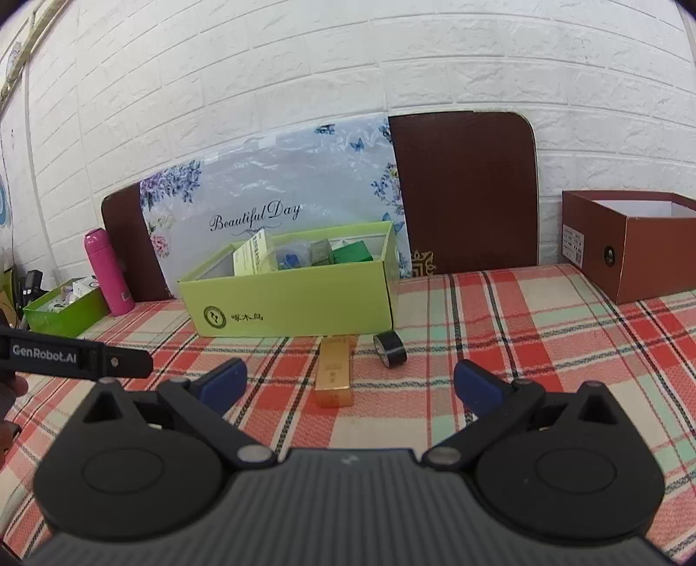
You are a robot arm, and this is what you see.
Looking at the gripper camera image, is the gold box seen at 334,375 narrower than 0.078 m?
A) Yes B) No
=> A) Yes
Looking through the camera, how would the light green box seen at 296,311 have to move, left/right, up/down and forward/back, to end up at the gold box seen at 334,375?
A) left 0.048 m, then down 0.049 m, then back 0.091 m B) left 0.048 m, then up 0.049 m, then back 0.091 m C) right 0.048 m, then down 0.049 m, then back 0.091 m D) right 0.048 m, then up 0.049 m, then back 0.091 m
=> C) right 0.048 m, then down 0.049 m, then back 0.091 m
